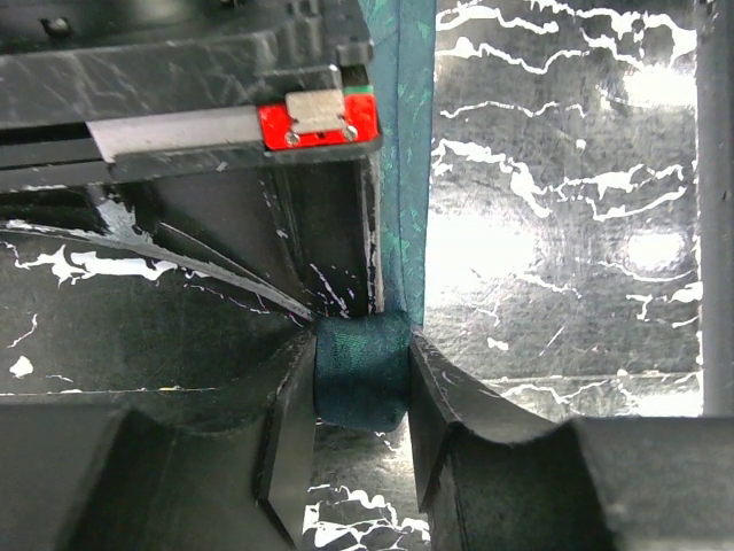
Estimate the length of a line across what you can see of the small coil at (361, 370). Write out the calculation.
Actual span ≈ 3.4 cm
Edges: (360, 428), (362, 318)
Apparent span = √((362 - 360)² + (428 - 318)²) = 110 px
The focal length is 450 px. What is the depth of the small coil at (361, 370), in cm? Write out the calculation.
Distance = focal length · actual span / apparent span = 450 · 3.4 / 110 = 13.9 cm
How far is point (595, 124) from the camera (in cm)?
17.8
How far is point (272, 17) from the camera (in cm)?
7.3
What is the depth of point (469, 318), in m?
0.17
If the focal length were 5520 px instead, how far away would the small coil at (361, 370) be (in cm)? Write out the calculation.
Distance = focal length · actual span / apparent span = 5520 · 3.4 / 110 = 170.6 cm
